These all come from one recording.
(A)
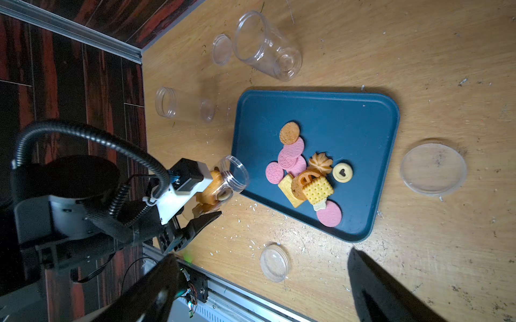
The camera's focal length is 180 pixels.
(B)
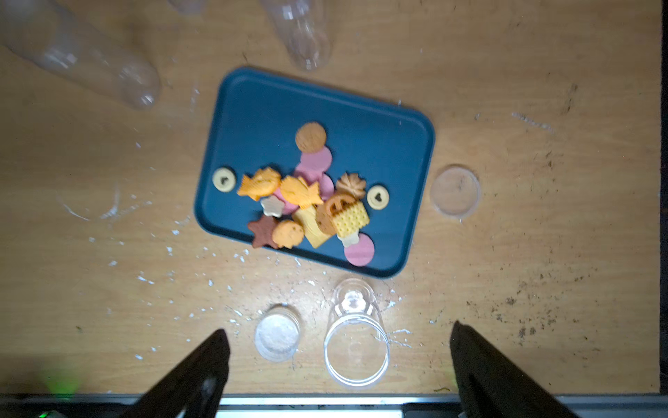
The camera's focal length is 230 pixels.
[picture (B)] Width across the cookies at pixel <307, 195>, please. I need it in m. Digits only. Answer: 0.033
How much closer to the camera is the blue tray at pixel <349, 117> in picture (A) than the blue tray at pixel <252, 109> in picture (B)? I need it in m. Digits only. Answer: 0.044
